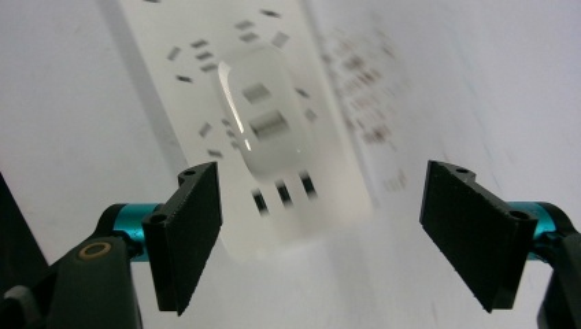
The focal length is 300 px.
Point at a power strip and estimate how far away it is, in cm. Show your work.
Position in the image: (285, 207)
Opposite edges: (175, 134), (327, 80)
Span in pixels = √((327 - 175)² + (134 - 80)²) = 161 px
True span ≈ 8.5 cm
Distance = focal length · true span / span in pixels = 300 · 8.5 / 161 = 15.8 cm
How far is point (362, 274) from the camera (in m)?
0.196
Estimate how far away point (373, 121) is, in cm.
18.2
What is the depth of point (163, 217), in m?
0.070
